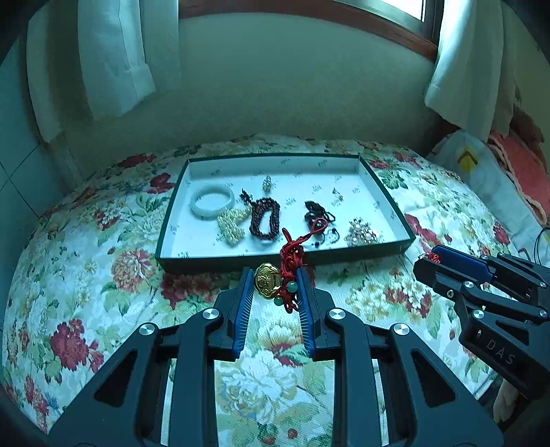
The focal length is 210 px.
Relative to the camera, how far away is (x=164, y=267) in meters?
0.220

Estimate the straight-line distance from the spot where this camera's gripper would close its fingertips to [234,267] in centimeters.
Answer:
11.3

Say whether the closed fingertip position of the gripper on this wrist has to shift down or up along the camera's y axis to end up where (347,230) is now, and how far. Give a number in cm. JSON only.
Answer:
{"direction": "up", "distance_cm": 2.3}

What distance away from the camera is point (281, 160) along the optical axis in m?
0.374

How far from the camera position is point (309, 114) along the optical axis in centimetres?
55.8

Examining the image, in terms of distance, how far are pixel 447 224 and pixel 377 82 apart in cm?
47.5

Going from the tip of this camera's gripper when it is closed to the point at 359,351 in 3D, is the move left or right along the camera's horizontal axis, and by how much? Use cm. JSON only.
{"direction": "right", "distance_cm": 2.8}

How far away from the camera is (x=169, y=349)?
6.3 cm

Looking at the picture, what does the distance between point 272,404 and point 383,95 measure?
78.3 cm

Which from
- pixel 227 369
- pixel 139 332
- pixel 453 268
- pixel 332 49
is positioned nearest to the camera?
pixel 139 332

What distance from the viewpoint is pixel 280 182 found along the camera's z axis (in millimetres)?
361

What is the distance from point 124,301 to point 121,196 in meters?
0.229

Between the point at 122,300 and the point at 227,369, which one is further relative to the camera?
the point at 122,300

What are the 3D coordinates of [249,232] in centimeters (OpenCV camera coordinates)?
(-3.5, 1.5, 28.3)

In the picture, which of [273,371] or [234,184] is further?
[234,184]

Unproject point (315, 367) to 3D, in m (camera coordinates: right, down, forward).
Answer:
(0.040, 0.144, 0.170)

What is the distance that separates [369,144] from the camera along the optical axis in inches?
21.98

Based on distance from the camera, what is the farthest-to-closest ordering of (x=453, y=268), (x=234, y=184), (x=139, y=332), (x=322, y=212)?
(x=234, y=184)
(x=322, y=212)
(x=453, y=268)
(x=139, y=332)

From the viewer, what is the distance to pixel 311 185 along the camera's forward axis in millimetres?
362

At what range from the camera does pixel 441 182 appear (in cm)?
42.2

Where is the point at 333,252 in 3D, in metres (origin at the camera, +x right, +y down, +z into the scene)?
(0.066, 0.034, 0.232)

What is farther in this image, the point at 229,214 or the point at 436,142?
the point at 436,142

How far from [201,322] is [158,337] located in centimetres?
1.9

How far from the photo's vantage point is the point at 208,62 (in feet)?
1.300

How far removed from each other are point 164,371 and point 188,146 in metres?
0.532

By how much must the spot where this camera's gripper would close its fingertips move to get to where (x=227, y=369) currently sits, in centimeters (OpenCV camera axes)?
(-4.6, 10.8, 3.5)

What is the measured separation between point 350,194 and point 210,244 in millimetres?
242
